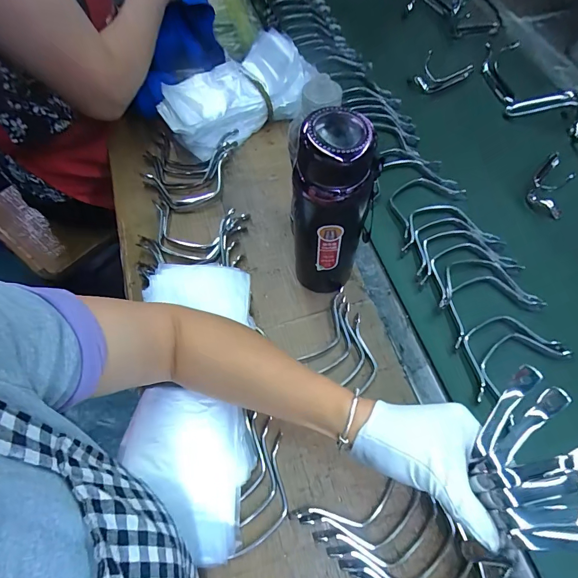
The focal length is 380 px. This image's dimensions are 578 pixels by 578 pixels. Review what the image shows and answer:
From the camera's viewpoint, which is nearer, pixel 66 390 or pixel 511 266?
pixel 66 390

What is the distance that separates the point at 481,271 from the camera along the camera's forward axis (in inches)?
20.56

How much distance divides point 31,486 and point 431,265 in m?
0.484

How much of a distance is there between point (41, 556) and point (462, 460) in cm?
26.7

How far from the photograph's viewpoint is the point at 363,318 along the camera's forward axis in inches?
19.67

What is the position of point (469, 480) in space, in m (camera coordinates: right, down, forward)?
(0.136, 0.144, 0.283)

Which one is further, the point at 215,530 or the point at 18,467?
the point at 215,530

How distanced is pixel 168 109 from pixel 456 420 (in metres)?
0.588

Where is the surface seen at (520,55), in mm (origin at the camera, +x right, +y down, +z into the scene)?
(459, -463, 746)

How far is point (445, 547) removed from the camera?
37.6cm

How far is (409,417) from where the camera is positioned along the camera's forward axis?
0.307 metres

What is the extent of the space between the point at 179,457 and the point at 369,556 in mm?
211

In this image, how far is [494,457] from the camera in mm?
277

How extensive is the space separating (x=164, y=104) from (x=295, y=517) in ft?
1.967

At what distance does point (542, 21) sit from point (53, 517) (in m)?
1.242

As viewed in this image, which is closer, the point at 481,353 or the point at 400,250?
the point at 481,353

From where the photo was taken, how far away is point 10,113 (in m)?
0.553

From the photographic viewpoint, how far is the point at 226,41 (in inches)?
32.61

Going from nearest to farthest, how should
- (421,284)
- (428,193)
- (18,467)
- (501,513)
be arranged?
(18,467)
(501,513)
(421,284)
(428,193)

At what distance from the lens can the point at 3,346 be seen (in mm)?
207

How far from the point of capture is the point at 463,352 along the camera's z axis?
1.526ft

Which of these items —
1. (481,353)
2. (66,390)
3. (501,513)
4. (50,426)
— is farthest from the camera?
(481,353)

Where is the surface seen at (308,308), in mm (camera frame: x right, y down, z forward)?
(26, 26, 504)
